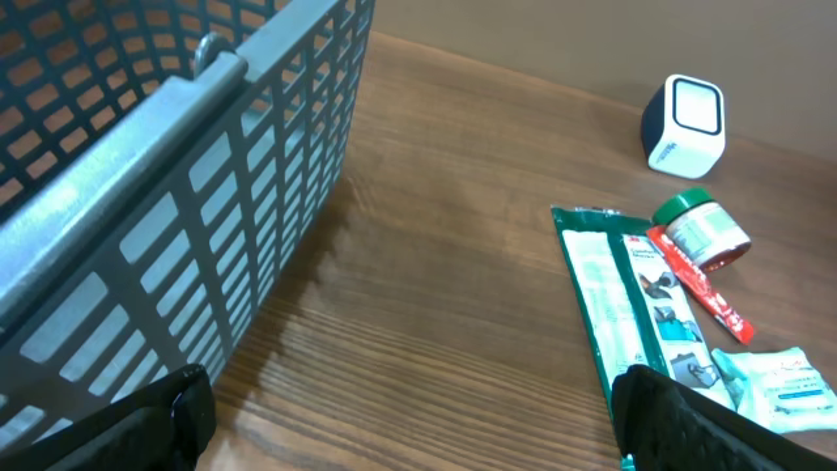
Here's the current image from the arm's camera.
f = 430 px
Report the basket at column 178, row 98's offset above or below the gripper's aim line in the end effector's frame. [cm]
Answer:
Move 5.2 cm up.
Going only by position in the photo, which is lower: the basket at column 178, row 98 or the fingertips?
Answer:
The fingertips are lower in the photo.
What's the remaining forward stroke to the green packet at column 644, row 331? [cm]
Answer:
Close to 26.9 cm.
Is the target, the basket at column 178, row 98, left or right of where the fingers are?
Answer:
I'm going with left.
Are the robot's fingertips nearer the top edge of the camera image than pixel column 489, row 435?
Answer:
Yes.
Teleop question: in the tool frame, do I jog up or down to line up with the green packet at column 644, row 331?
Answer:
It's down.
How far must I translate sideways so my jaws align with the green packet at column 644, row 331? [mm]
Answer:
225 mm right.
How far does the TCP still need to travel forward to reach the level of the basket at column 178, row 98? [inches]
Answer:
Close to 2.8 in.
